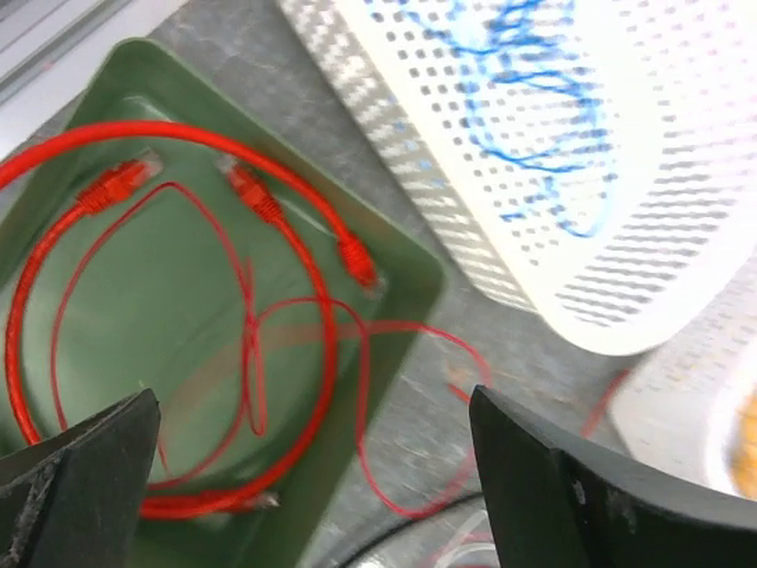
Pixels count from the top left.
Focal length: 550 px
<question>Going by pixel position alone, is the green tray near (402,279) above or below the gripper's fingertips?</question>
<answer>Above</answer>
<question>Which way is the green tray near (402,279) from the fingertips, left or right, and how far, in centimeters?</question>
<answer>Right by 4.8 centimeters</answer>
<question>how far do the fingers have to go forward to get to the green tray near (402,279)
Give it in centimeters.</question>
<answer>13.8 centimeters</answer>
